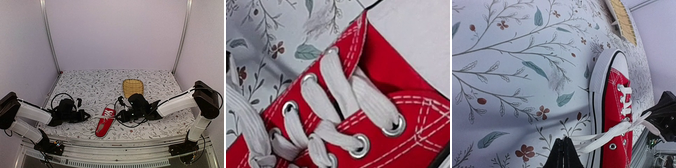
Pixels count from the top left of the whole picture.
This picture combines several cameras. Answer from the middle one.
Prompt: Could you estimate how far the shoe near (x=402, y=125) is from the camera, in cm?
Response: 10.7 cm

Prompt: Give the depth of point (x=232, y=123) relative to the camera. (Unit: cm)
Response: 23.1 cm

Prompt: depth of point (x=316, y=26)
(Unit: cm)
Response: 21.1 cm

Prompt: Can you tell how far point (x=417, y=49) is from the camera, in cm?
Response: 11.2 cm

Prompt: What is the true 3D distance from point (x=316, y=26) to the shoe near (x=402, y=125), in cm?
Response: 12.6 cm

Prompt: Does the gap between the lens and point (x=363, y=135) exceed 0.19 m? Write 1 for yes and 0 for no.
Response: 0

